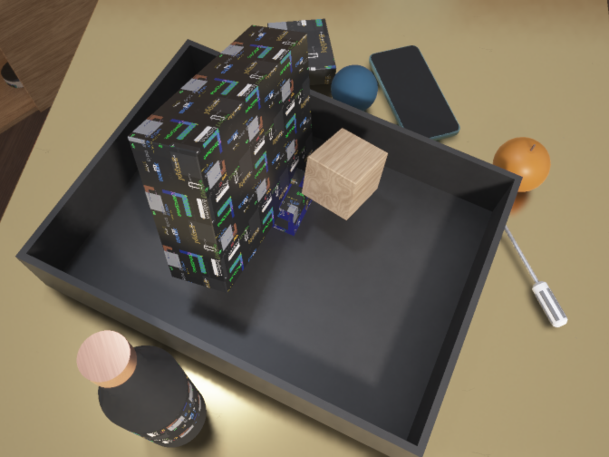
* **the block at [343, 173] depth estimate (millimetres):** 535
* **distance camera to the box at [227, 154] (millimetres):** 448
* **nearer item, the bottle at [142, 389] vs the point at [452, 190]:** bottle at [142, 389]
* **depth of the point at [132, 125] (millimetres):** 603
* **depth to the screwdriver at [542, 291] (millimetres):** 586
